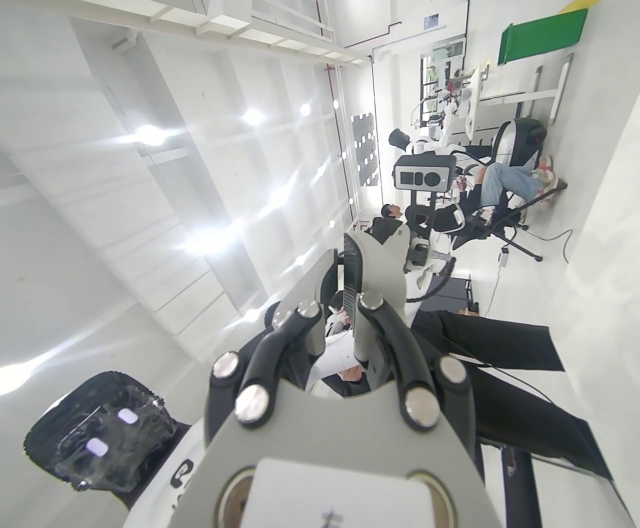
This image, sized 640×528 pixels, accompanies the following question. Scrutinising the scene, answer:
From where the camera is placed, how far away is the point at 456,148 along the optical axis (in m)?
2.531

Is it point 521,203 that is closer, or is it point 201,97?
point 521,203

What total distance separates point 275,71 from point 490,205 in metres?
3.895

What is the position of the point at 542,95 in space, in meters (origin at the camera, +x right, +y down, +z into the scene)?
(1.717, -1.281, 1.881)

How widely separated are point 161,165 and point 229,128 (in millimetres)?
1032

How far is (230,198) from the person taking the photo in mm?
3178

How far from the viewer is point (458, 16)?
448.9cm

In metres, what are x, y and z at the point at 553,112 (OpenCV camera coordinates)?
(1.830, -1.149, 1.901)

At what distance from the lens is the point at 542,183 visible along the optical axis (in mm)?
1850

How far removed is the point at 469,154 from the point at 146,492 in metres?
3.162

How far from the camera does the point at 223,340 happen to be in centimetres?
326.7

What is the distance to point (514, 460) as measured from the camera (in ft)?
3.503

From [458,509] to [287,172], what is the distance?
4.378 meters

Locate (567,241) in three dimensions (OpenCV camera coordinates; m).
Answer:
(1.648, -0.041, 1.612)

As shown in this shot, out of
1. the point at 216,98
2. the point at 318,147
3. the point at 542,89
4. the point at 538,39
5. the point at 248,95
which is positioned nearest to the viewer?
the point at 538,39

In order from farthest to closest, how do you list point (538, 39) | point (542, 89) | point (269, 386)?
point (542, 89), point (538, 39), point (269, 386)

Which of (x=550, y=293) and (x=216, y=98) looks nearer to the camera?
(x=550, y=293)

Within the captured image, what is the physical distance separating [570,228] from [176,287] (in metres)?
3.838

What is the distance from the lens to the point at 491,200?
2087 mm

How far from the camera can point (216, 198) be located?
10.038ft

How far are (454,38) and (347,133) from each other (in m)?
2.816

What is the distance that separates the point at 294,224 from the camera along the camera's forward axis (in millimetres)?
4312

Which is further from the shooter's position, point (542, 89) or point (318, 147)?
point (318, 147)
